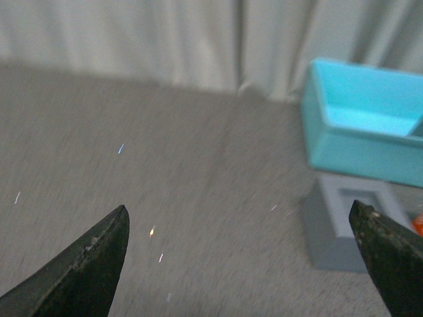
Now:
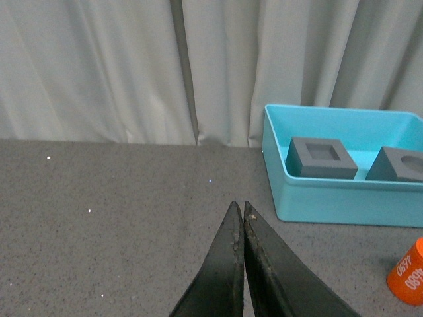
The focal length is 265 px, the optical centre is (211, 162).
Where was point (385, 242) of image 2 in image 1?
[410, 200]
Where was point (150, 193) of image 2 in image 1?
[193, 130]
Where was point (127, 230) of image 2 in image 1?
[171, 157]
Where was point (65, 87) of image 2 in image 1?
[123, 22]
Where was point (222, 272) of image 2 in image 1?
on the gripper
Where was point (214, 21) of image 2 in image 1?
out of view
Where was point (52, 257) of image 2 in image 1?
[109, 169]
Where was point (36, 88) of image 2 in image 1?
[96, 21]
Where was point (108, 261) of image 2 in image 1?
[155, 178]
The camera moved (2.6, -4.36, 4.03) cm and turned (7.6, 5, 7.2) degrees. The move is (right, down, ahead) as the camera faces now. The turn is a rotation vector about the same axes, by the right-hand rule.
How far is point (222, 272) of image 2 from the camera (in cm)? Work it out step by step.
In image 1: it moves with the camera, so can't triangulate
Depth ≈ 6.5 cm
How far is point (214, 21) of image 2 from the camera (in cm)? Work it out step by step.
In image 1: out of view, so can't triangulate
Depth ≈ 44.5 cm
